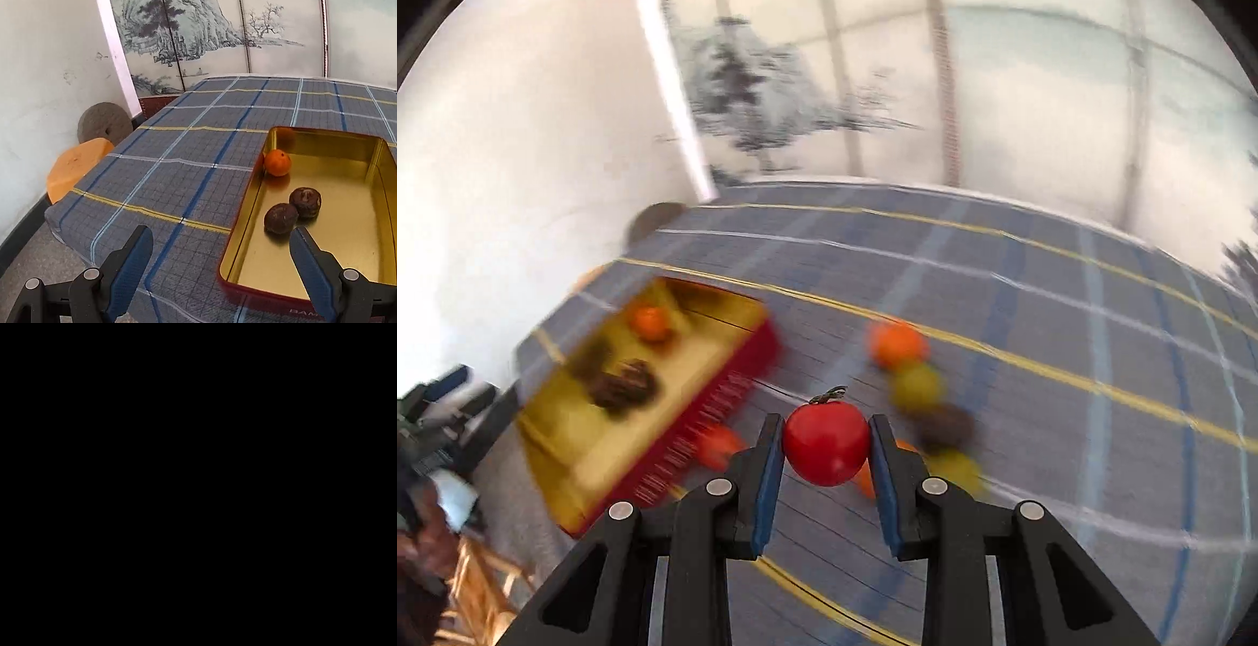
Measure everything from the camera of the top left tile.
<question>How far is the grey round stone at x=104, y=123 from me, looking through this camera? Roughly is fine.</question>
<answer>Approx. 154 cm.</answer>
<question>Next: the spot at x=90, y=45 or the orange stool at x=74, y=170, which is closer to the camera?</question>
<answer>The orange stool at x=74, y=170.</answer>
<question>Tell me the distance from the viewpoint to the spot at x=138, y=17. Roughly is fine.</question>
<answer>Approx. 129 cm.</answer>
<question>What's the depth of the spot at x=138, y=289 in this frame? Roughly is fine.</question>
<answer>Approx. 21 cm.</answer>
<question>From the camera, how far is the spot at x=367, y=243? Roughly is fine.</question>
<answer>Approx. 17 cm.</answer>
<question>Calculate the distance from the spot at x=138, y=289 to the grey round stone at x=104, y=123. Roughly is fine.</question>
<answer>Approx. 152 cm.</answer>
